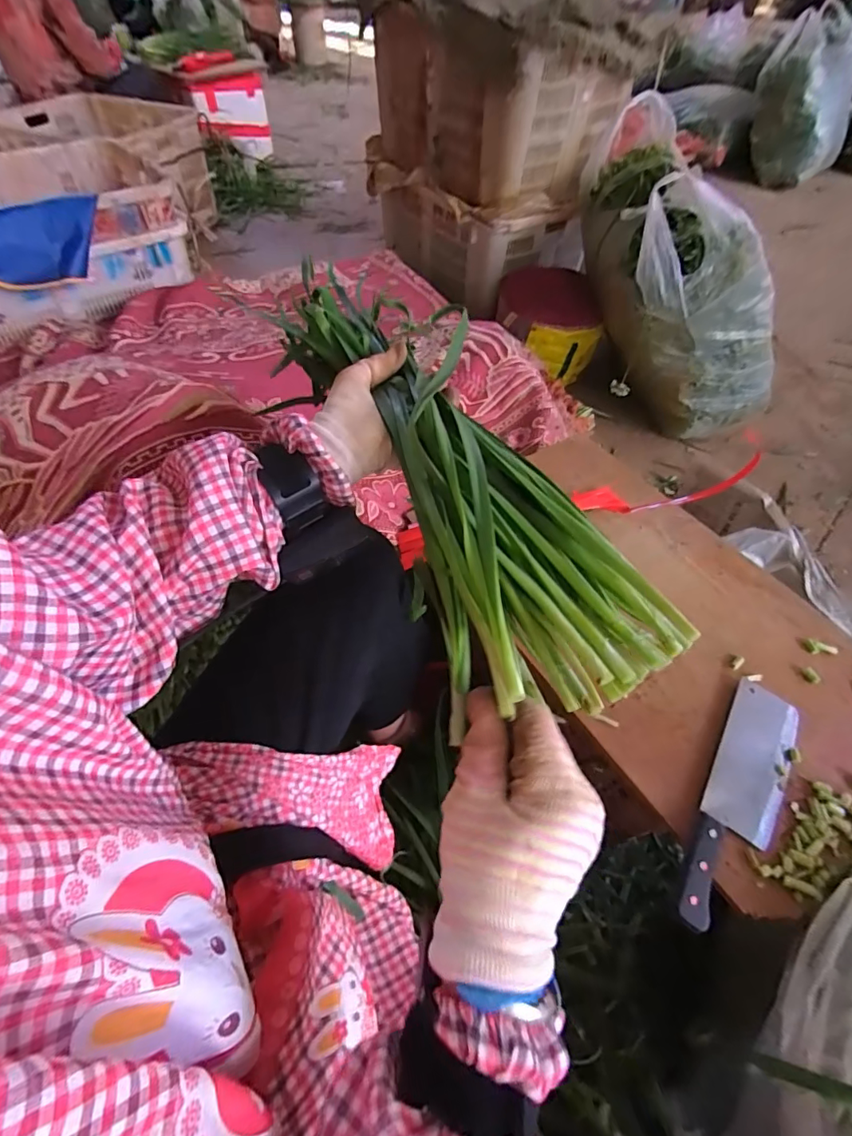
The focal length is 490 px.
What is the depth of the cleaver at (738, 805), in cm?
49.0
